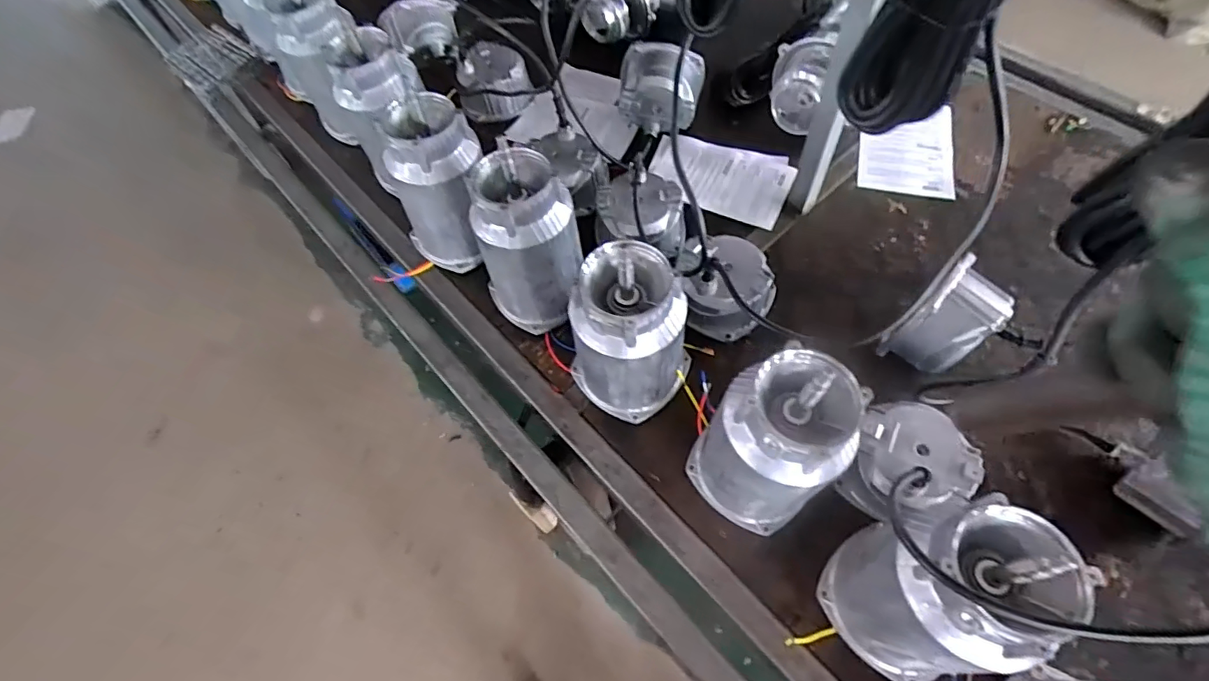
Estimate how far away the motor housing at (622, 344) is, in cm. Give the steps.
Endpoints: (624, 240), (634, 425)
Real size ≈ 20.4 cm
Size in pixels = √((634 − 624)² + (425 − 240)²) = 185 px
Focal length ≈ 540 px
Distance = focal length × real size / size in pixels = 540 × 20.4 / 185 = 59.5 cm
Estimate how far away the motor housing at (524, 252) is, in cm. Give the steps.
Endpoints: (499, 148), (550, 330)
Real size ≈ 23.3 cm
Size in pixels = √((550 − 499)² + (330 − 148)²) = 189 px
Distance = focal length × real size / size in pixels = 540 × 23.3 / 189 = 66.6 cm
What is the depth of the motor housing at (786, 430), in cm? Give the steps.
Endpoints: (846, 367), (709, 505)
Real size ≈ 19.2 cm
Size in pixels = √((846 − 709)² + (505 − 367)²) = 194 px
Distance = focal length × real size / size in pixels = 540 × 19.2 / 194 = 53.4 cm
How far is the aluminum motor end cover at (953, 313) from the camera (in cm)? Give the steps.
Endpoints: (975, 256), (879, 355)
Real size ≈ 16.0 cm
Size in pixels = √((975 − 879)² + (355 − 256)²) = 138 px
Distance = focal length × real size / size in pixels = 540 × 16.0 / 138 = 62.6 cm
